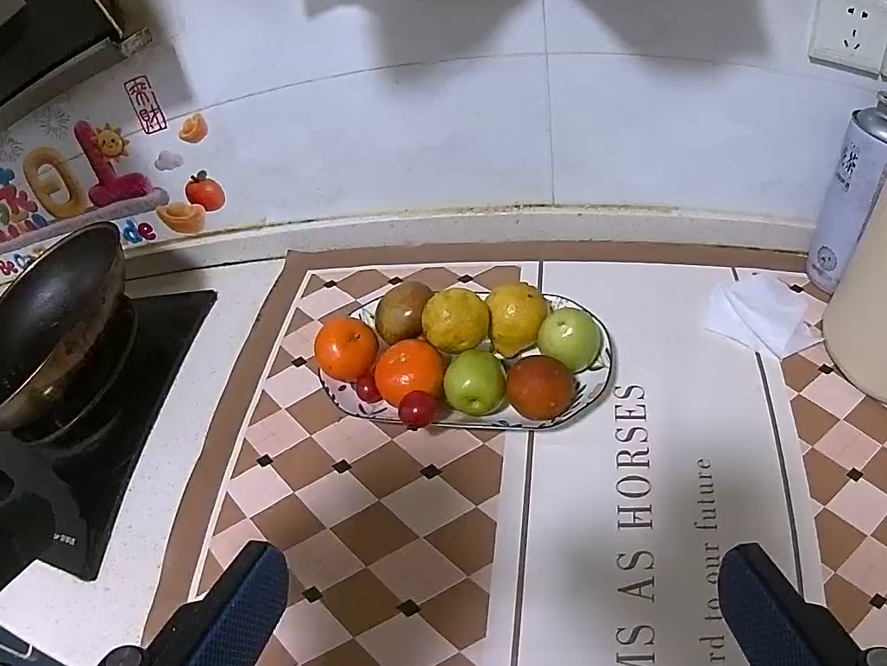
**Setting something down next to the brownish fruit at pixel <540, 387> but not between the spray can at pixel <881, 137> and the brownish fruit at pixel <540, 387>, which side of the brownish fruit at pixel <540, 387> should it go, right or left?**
left

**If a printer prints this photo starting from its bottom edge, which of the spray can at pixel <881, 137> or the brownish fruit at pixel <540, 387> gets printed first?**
the brownish fruit

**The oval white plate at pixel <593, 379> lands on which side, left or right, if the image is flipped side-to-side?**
left

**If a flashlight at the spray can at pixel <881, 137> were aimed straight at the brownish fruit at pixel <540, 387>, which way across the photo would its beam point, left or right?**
left

